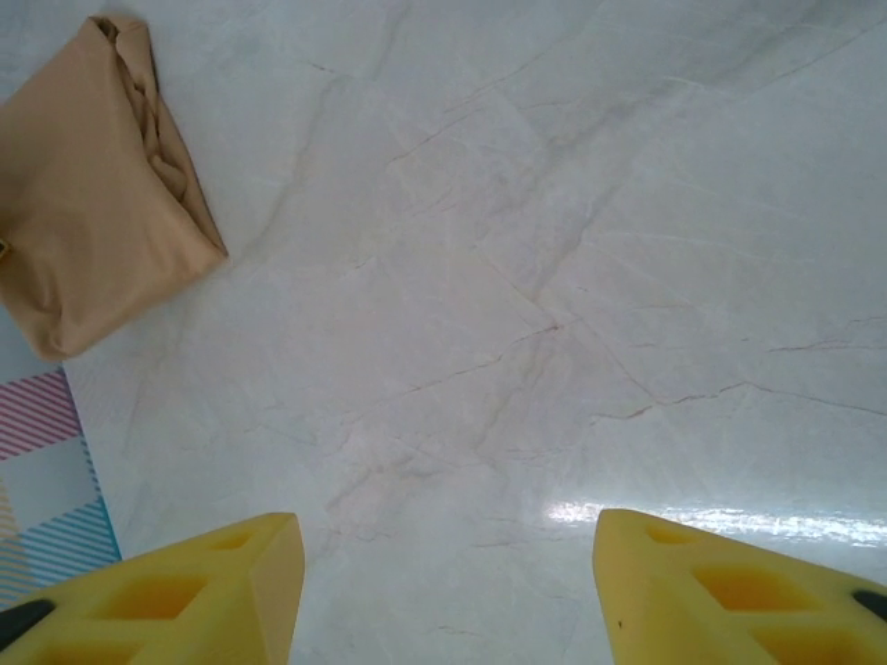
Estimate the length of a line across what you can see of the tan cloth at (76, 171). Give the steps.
Physical size ≈ 22.4 cm
Opposite edges: (41, 71), (128, 318)
Size in pixels = √((128 - 41)² + (318 - 71)²) = 262 px
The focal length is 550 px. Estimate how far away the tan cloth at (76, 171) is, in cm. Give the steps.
Depth = focal length × physical size / size in pixels = 550 × 22.4 / 262 = 47.0 cm
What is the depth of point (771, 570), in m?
0.068
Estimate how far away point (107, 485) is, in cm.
63.7
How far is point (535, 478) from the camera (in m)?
0.285
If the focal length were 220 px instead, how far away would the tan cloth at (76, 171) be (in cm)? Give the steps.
Depth = focal length × physical size / size in pixels = 220 × 22.4 / 262 = 18.8 cm
